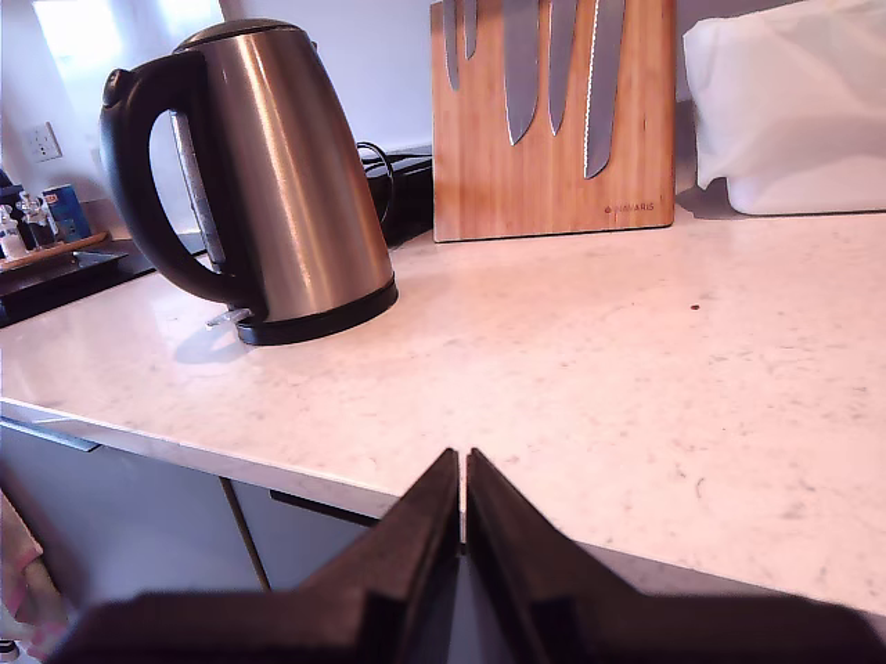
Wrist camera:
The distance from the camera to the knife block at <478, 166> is 74 cm.
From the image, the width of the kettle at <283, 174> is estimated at 19 cm.
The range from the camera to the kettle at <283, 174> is 48 cm.
